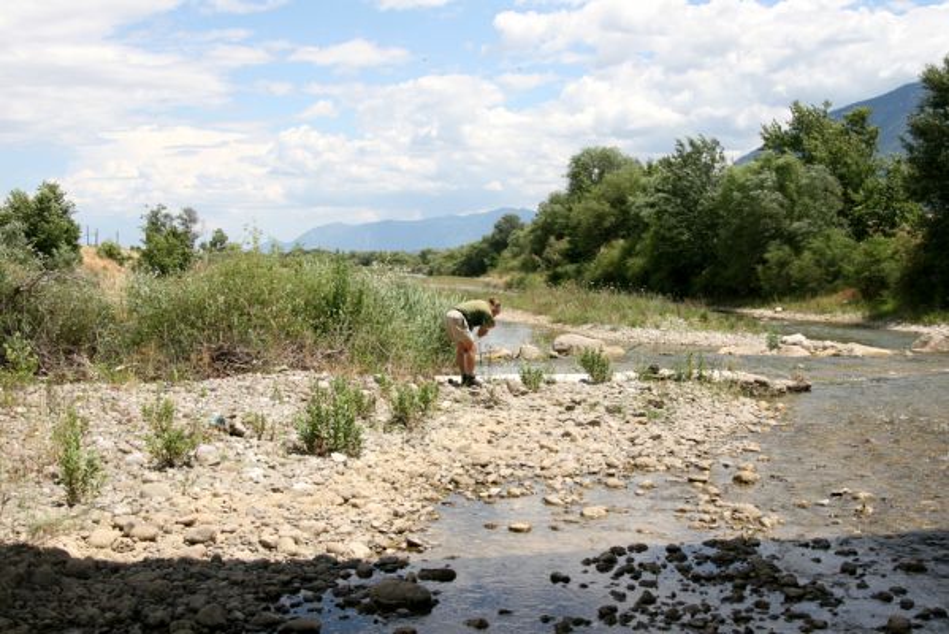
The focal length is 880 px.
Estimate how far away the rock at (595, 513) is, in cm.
1013.3
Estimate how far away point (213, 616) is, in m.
6.734
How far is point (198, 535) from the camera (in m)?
8.492
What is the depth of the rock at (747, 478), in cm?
1159.4
